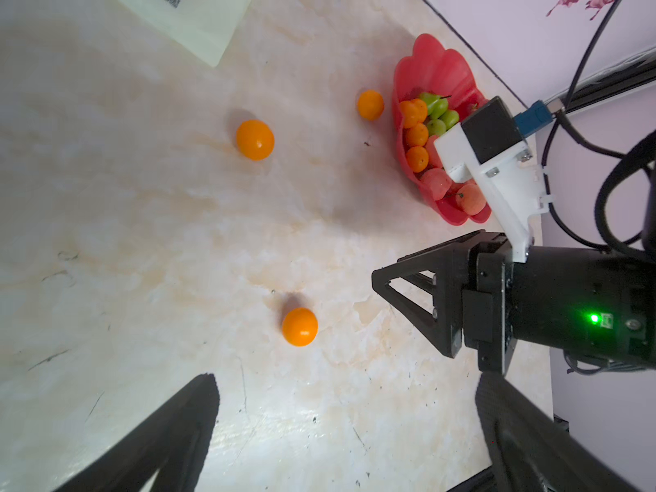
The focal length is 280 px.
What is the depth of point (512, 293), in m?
0.163
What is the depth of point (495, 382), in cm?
8.6
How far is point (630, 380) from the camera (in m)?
0.569
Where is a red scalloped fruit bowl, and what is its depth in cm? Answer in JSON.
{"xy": [437, 72], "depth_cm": 41.5}
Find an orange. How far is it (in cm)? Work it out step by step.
Position in the image: (254, 134)
Opposite edges: (242, 153), (268, 126)
Span in pixels = sqrt((268 - 242)^2 + (153 - 126)^2) = 37 px
Physical span ≈ 3.1 cm
Distance from the camera = focal length * physical span / span in pixels = 280 * 3.1 / 37 = 23.5 cm
